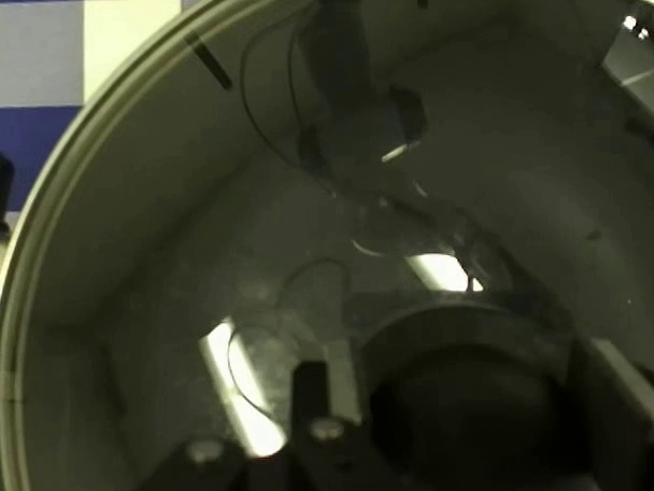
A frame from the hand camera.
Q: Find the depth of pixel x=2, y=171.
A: 9.4 in
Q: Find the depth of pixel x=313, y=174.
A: 8.8 in
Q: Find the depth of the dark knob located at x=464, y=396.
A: 6.2 in
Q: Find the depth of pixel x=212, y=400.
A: 8.7 in
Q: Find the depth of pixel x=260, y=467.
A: 4.7 in
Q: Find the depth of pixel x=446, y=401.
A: 6.2 in
